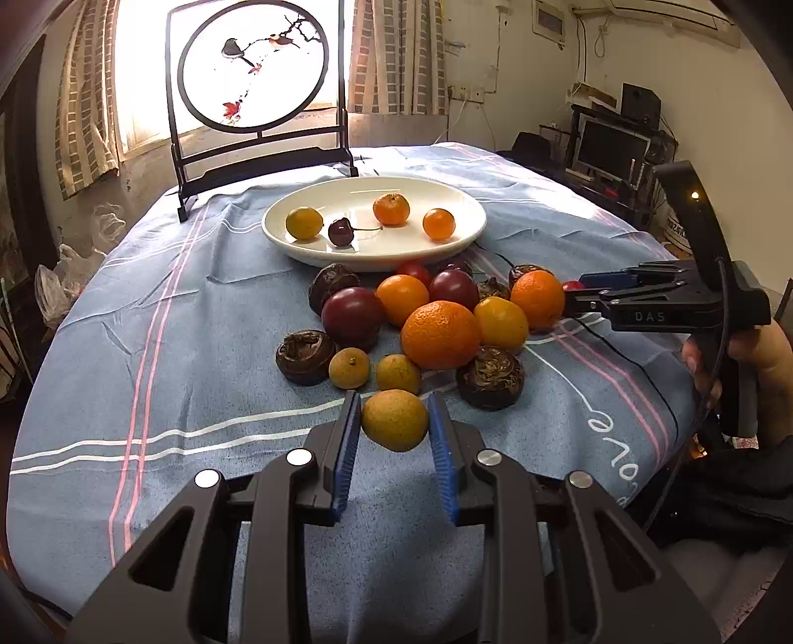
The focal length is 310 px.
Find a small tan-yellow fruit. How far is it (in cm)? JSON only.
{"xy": [395, 414], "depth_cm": 11.2}
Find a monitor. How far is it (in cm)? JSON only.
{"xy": [612, 150], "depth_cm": 106.6}
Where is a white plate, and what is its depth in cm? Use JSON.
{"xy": [461, 204], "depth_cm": 36.4}
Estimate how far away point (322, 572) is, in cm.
8.9
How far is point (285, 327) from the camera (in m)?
0.224
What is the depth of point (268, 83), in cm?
40.8
